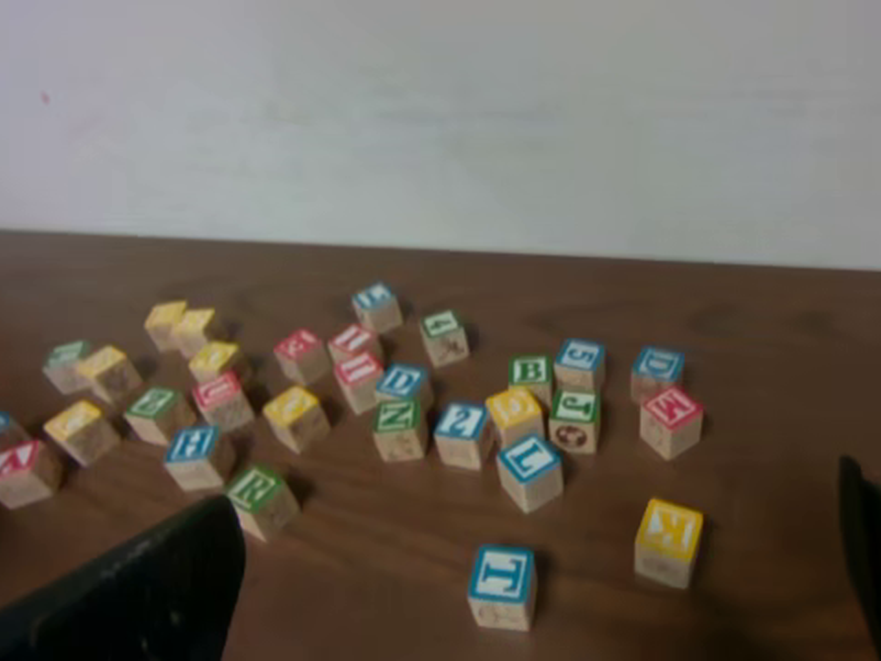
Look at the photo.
Input: If a robot used the wooden cube located at (670, 526)'s position as its estimate of where the blue-faced cube located at (527, 459) is, which way would that estimate be off in the image, left or right?
Output: right
Input: If someone wants the gripper to back off from the wooden cube located at (670, 526), which way, right or left, should they move it in the camera's view?
Output: left
